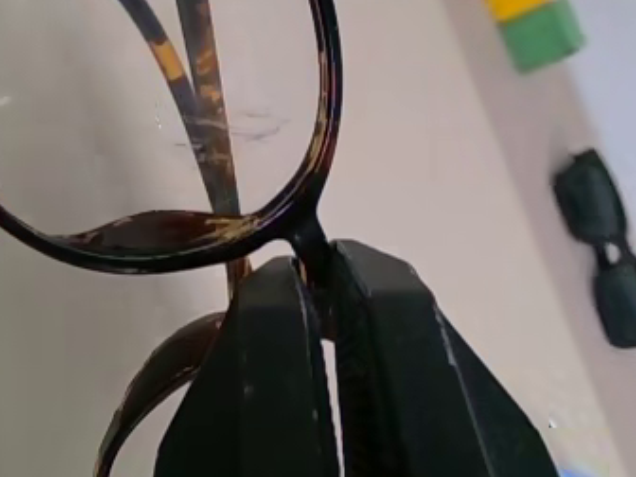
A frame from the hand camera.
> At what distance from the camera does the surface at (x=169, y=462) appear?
2.5 in
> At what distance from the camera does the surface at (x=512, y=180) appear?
20.1 in
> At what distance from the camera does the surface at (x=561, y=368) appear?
18.8 in
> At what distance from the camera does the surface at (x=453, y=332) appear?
3.2 in
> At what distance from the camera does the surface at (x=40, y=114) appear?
8.0 in
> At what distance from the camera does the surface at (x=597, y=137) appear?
24.3 in
